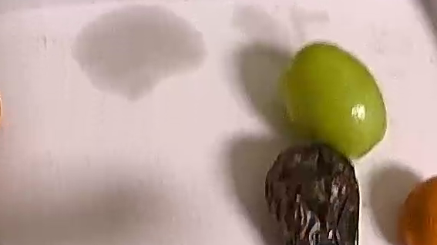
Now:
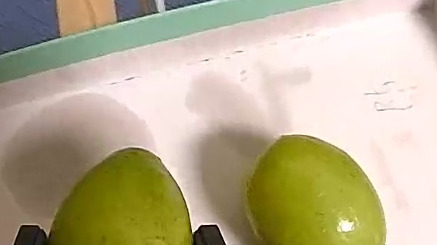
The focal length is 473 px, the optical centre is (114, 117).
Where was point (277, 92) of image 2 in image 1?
[301, 25]
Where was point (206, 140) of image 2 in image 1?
[246, 50]
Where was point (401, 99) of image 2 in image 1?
[395, 47]
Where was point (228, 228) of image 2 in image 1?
[261, 115]
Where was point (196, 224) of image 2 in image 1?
[235, 110]
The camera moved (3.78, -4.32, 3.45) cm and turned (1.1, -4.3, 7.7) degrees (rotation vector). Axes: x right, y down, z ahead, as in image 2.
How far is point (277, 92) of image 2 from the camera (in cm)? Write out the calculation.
Same point in image 1: (301, 25)
Lens distortion: too large to triangulate
Depth by eye ≈ 17.1 cm
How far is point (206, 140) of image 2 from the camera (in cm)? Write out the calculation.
Same point in image 1: (246, 50)
Lens distortion: small
With the camera's turn undone = (246, 50) rotated by (-1.1, 4.3, -7.7) degrees = (275, 38)
Parallax in y = 38 - 140 = -102 px
Pixels from centre = 38 - 117 = -79 px
Depth = (focal length · move down - pixels from centre · move ahead) / parallax = (473 · (-4.32) - (-79) · 3.45) / (-102) = (-2043.36 - (-272.55)) / (-102) = -1770.81 / (-102) = 17.4 cm
